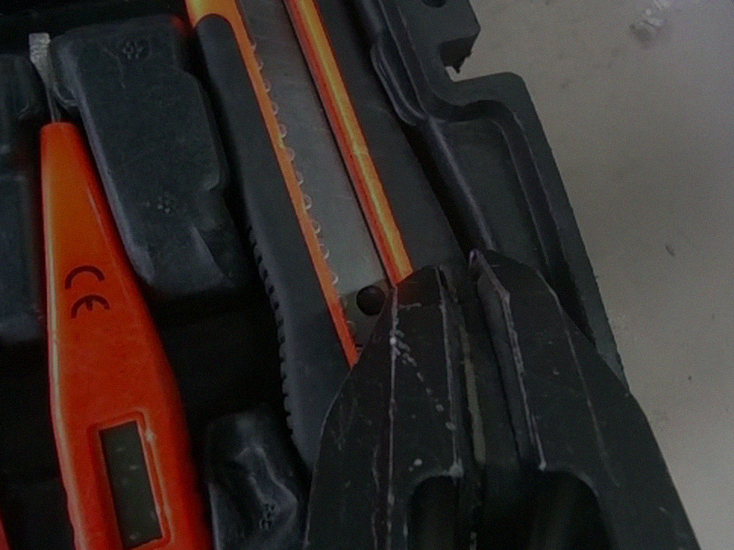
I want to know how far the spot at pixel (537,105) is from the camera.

12.6 centimeters

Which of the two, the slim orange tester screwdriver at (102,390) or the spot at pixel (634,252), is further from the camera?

The spot at pixel (634,252)

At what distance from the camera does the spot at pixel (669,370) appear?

11.5 centimeters

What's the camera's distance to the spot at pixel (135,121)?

9.8 centimeters

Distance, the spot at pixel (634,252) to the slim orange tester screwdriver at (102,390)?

10.1 centimeters

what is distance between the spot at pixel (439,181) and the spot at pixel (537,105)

3.7 centimeters

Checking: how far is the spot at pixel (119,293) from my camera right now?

9.5 centimeters

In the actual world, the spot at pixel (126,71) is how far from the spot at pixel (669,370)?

11.3 centimeters

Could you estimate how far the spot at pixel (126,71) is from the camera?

10.0 centimeters

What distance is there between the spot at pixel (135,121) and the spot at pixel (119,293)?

2.8 centimeters

